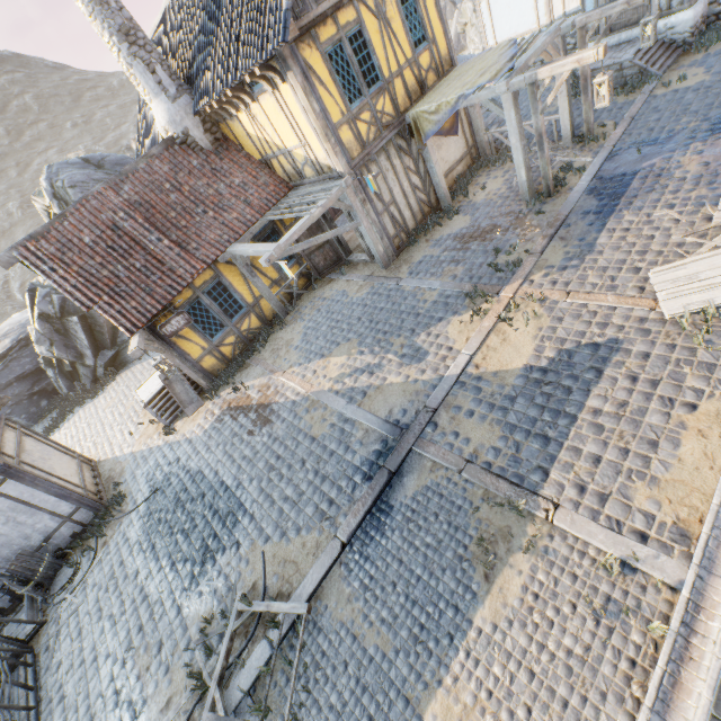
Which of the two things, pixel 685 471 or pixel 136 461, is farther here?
pixel 136 461

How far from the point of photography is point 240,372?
11.5 metres

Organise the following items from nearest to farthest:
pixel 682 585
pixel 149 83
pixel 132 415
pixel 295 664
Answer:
pixel 682 585 → pixel 295 664 → pixel 149 83 → pixel 132 415

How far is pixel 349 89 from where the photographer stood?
9.07 metres

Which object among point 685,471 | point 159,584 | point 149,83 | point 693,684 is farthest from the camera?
point 149,83

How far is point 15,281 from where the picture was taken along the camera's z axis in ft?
138

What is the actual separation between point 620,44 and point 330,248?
11.8m

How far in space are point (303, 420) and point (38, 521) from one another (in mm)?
7320

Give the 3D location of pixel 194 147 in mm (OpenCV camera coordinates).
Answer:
(-5160, -6630, 11195)

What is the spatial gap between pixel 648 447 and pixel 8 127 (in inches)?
4265

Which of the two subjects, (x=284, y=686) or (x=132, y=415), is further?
(x=132, y=415)

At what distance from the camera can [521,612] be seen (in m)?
4.45

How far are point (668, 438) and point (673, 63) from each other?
13.2m

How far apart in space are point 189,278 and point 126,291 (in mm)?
1639

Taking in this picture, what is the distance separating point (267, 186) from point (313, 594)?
36.0 ft

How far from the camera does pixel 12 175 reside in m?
61.2

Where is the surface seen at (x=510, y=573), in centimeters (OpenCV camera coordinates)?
(198, 282, 475)

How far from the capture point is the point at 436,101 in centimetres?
943

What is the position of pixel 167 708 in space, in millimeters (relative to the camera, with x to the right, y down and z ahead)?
(-3069, 5521, 5727)

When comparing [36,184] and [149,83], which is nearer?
[149,83]

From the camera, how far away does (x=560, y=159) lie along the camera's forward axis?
10.6m

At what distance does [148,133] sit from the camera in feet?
49.6

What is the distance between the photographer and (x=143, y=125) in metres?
15.5
